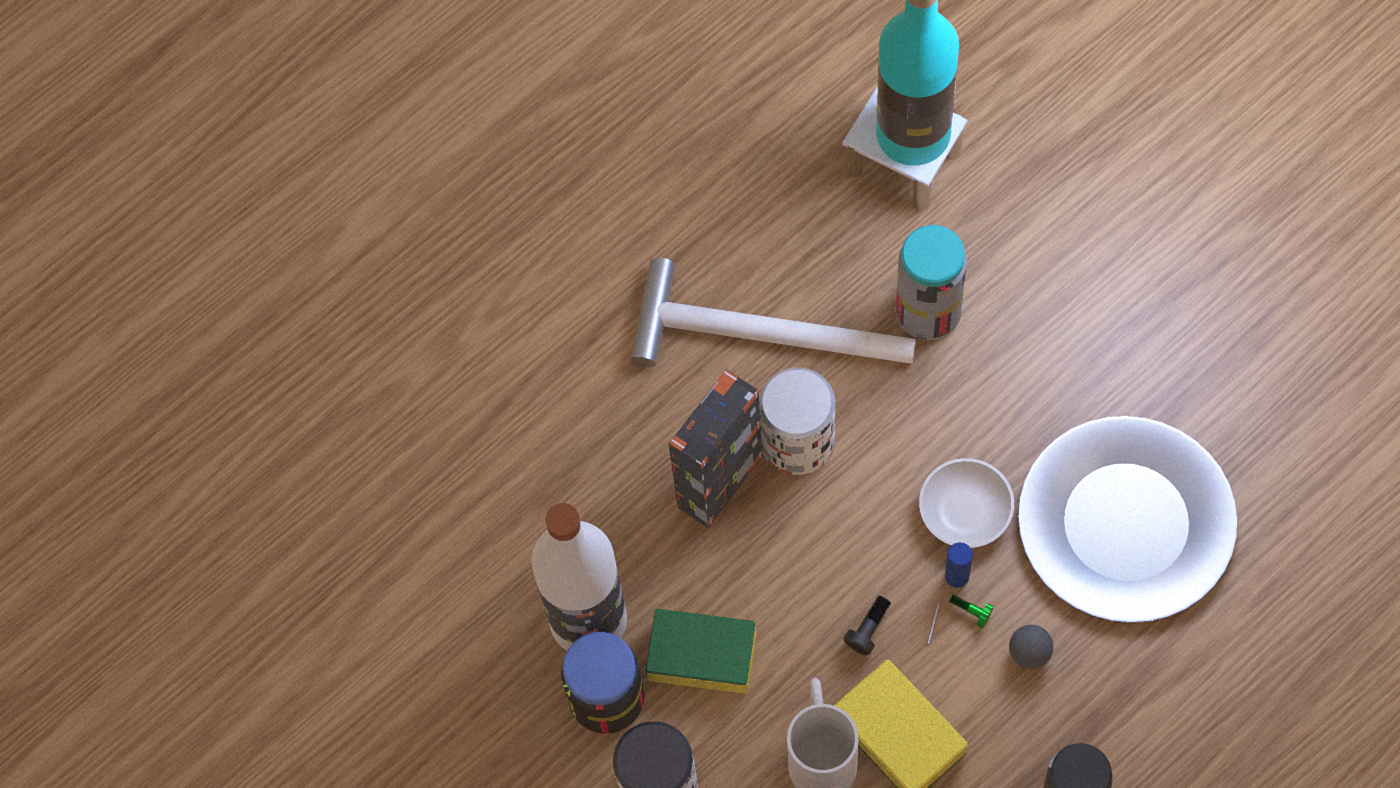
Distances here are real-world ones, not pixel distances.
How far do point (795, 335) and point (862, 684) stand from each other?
370mm

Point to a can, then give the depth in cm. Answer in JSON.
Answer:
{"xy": [797, 420], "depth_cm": 280.6}

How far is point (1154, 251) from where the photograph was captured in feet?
9.762

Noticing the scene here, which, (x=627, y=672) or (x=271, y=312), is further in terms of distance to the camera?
(x=271, y=312)

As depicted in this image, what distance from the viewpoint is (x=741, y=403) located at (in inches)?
107.72

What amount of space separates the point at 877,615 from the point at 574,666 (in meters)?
0.308

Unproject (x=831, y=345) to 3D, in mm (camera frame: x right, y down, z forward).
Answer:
(132, -49, 2930)

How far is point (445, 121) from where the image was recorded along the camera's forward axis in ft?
10.046

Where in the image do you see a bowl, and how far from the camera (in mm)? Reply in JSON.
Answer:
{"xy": [966, 502], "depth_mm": 2881}

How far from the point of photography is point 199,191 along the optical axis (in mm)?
3044

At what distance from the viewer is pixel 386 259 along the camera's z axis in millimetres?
3007

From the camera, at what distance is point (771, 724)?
281.1cm

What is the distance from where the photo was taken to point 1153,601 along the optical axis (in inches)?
111.32

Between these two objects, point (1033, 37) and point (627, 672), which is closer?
point (627, 672)

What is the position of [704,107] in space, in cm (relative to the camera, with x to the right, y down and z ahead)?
(0.5, -30.0, 305.6)

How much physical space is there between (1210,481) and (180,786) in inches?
41.11

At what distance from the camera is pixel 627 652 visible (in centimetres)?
272.7

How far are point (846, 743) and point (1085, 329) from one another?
19.53 inches
